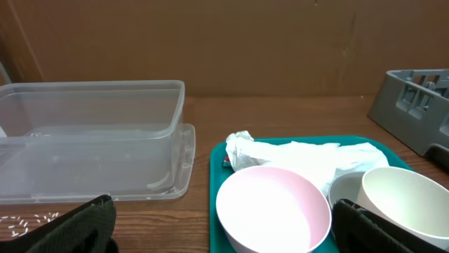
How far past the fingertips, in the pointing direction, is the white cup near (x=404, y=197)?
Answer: 9.8 centimetres
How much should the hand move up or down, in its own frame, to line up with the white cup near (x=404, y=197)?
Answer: down by 8.6 centimetres
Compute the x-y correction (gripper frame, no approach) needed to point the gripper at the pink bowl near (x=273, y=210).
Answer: right by 6.1 centimetres / down by 14.5 centimetres
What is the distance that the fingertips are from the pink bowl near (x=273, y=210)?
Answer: 20.9 centimetres
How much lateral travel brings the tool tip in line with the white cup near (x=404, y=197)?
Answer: right by 17.6 centimetres
